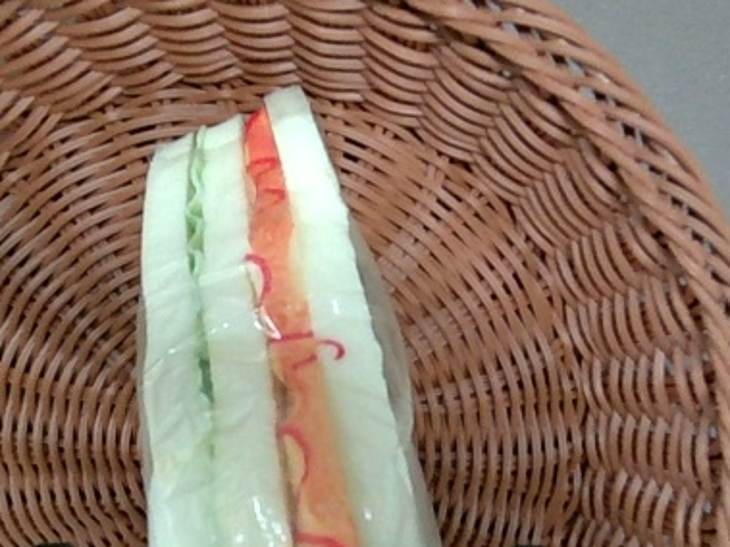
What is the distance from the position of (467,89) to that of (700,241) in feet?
0.232

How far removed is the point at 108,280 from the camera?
0.228 metres

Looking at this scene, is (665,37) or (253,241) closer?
(253,241)

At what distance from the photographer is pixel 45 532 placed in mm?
235

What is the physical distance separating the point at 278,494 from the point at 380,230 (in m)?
0.108

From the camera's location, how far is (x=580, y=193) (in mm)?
203

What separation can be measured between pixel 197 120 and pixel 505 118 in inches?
3.52

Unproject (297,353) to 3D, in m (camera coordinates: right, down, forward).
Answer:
(-0.013, 0.016, 0.148)

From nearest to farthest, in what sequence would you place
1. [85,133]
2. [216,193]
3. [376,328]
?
[376,328]
[216,193]
[85,133]

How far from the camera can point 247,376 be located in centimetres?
14.5

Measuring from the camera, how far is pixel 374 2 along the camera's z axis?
0.189 metres

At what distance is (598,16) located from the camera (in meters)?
0.239

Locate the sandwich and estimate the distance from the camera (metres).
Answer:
[280, 445], 0.135 metres

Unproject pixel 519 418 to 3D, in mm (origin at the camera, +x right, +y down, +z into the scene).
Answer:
(48, 46, 232)

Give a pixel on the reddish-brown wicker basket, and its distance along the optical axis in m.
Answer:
(599, 289), 0.216 m

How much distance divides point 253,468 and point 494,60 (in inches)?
4.56

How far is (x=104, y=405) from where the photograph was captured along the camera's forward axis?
0.761ft

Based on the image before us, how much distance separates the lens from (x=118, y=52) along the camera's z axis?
207mm

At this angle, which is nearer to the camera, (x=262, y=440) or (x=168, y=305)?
(x=262, y=440)
